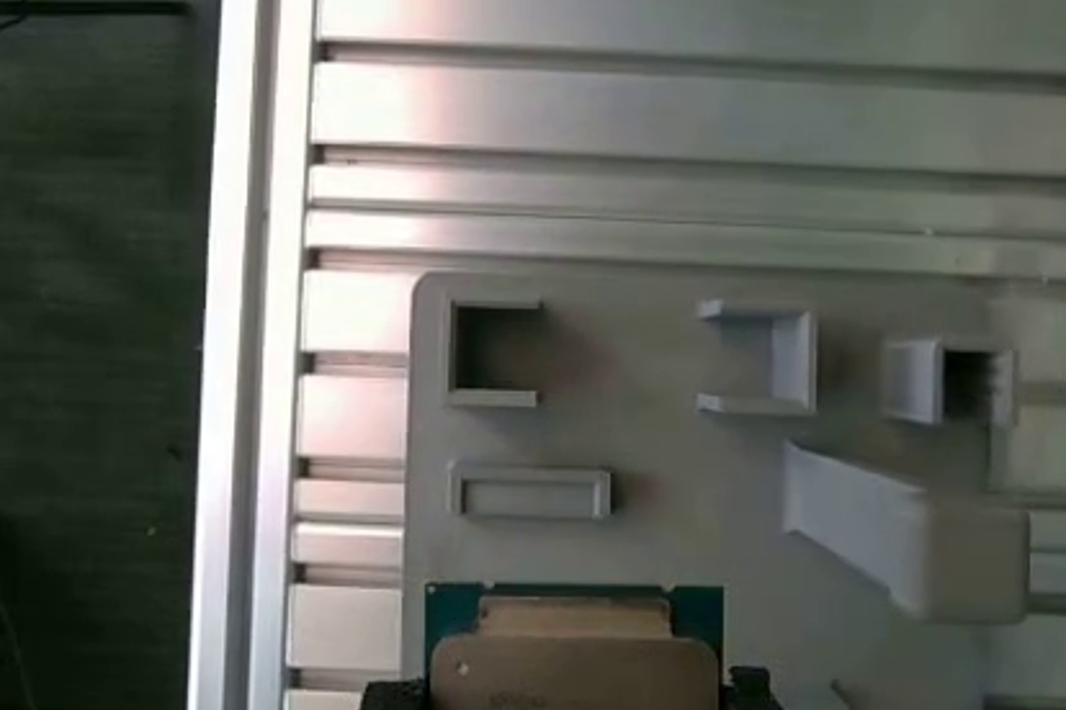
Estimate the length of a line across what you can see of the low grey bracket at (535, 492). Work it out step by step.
Real size ≈ 5.7 cm
Edge pixels: (451, 489), (610, 496)
Size in the image = √((610 − 451)² + (496 − 489)²) = 159 px
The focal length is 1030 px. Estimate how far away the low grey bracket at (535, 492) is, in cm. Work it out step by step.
Depth = focal length × real size / size in the image = 1030 × 5.7 / 159 = 36.9 cm
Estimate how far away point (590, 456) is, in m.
0.381
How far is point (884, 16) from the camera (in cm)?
39.2
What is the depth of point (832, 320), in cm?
38.3
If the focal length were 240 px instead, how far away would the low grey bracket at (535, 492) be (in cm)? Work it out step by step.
Depth = focal length × real size / size in the image = 240 × 5.7 / 159 = 8.6 cm
